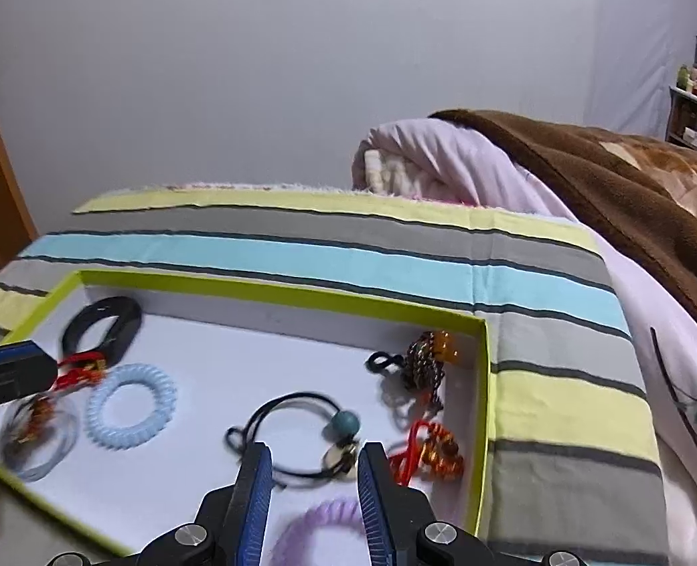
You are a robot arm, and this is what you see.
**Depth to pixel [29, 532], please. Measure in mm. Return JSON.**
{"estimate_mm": 129}

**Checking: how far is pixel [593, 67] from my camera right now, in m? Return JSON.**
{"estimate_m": 1.353}

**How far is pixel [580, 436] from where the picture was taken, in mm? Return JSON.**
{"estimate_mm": 173}

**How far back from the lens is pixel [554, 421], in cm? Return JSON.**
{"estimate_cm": 18.2}

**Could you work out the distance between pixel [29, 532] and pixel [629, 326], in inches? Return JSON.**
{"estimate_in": 18.3}

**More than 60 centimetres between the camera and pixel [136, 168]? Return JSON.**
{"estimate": true}

